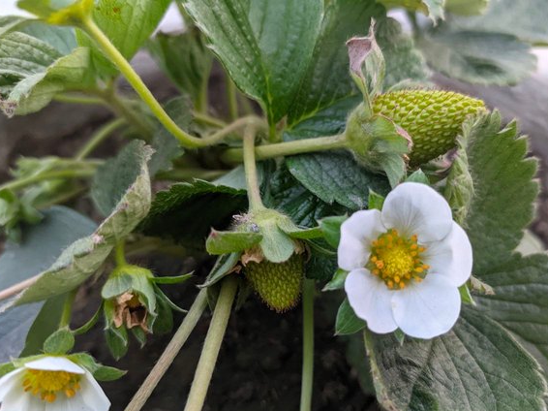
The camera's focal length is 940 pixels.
Input: Tell me the width of the small white flower at column 406, row 264 in the real world.
Output: The small white flower at column 406, row 264 measures 28mm across.
Input: I'm curious how wide the green unripe strawberry at column 428, row 118 is.
Output: The green unripe strawberry at column 428, row 118 is approximately 15mm in width.
